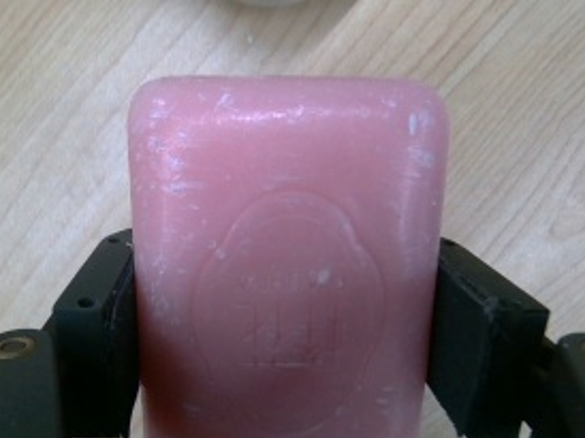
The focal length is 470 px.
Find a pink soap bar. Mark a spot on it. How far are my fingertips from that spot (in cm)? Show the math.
Where the fingertips would meet: at (270, 264), depth ≈ 11.2 cm
Pink soap bar: at (289, 165), depth ≈ 6.4 cm
Ahead = object depth − fingertip depth = 6.4 − 11.2 = -4.8 cm
Right of the fingertips ≈ -0.2 cm
Down from the fingertips ≈ -1.4 cm
Distance = √(ahead² + right² + down²) = √((-4.8)² + (-0.2)² + (-1.4)²) = 5.0 cm
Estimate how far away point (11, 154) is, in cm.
13.7
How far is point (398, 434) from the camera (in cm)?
7.4
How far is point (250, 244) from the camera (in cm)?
6.6
